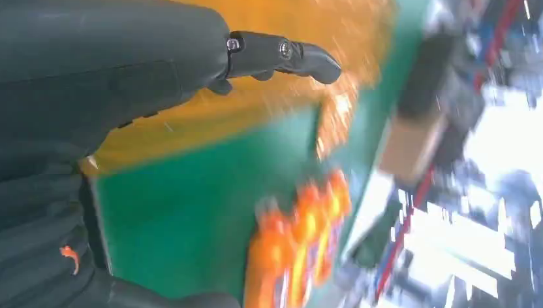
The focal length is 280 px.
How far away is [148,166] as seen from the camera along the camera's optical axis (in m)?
0.240

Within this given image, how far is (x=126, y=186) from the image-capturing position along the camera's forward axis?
231 mm

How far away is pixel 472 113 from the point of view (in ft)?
3.558

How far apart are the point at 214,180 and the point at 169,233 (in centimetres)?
7.3

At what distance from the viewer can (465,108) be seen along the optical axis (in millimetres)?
1084

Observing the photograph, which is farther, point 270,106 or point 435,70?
point 435,70

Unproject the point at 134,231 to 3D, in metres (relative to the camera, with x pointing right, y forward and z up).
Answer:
(-0.124, 0.255, -0.070)

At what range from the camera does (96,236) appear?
0.226 meters

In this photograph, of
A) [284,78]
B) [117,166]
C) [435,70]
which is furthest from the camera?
[435,70]

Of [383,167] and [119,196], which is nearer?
[119,196]

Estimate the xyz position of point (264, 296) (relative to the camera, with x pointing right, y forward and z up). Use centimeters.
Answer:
(-1.1, 43.7, -22.4)

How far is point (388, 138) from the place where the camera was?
0.902m

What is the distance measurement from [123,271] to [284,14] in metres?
0.305

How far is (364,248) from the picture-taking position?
104.24 inches

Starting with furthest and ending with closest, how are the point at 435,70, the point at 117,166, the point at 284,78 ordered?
the point at 435,70 → the point at 284,78 → the point at 117,166

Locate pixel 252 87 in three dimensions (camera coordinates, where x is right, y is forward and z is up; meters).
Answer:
(-0.020, 0.308, 0.073)

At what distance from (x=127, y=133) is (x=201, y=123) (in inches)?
2.88

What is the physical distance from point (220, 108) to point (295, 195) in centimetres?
29.7

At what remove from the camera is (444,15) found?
92.7 cm

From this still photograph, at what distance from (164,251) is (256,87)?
20.3 centimetres

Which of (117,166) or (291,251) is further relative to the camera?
(291,251)

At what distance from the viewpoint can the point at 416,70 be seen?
78.5cm

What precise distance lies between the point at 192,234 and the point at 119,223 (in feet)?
0.332
